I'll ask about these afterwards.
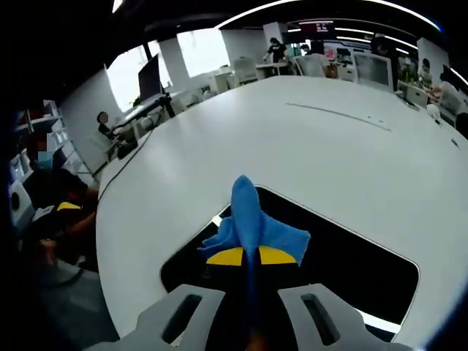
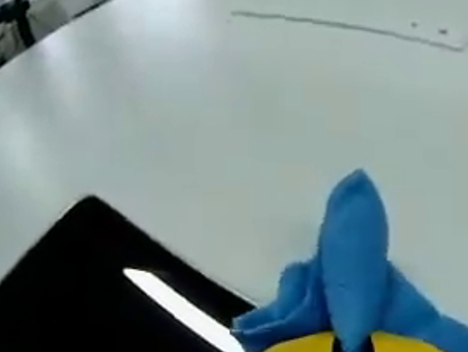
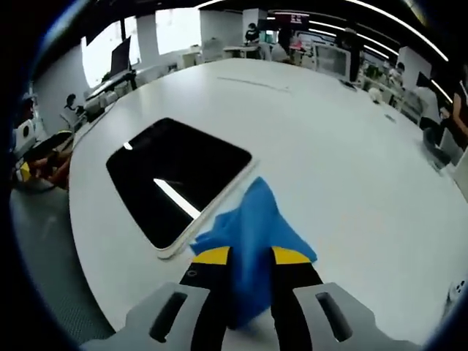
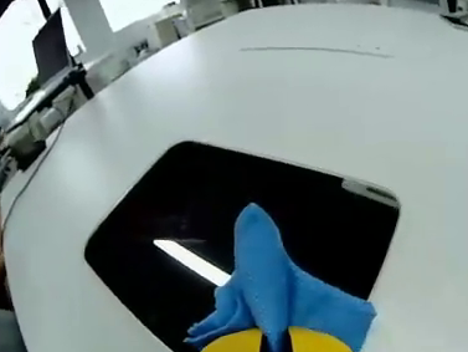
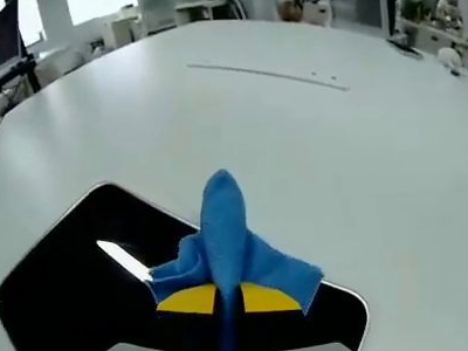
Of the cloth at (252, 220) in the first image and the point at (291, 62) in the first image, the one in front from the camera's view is the cloth at (252, 220) in the first image.
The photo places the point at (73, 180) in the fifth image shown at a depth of 8.4 inches.
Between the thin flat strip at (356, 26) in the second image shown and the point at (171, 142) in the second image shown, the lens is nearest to the point at (171, 142) in the second image shown.
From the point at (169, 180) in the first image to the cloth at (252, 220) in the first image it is 7.4 inches.
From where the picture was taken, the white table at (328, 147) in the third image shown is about 8.6 inches away.
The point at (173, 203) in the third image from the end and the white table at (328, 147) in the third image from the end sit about 9.3 inches from each other.
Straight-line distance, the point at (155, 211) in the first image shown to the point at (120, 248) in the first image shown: 3.3 inches.
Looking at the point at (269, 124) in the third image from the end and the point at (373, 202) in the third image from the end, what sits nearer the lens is the point at (373, 202) in the third image from the end.
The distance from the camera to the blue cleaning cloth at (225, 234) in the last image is 4.8 inches.
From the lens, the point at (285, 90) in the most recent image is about 12.8 inches away.
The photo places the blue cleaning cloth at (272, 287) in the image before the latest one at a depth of 4.3 inches.
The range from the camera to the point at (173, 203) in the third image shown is 5.9 inches.
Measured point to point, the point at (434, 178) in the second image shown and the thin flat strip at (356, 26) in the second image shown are 9.2 inches apart.
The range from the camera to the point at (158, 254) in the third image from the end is 4.8 inches.
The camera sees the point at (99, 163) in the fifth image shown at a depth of 9.1 inches.
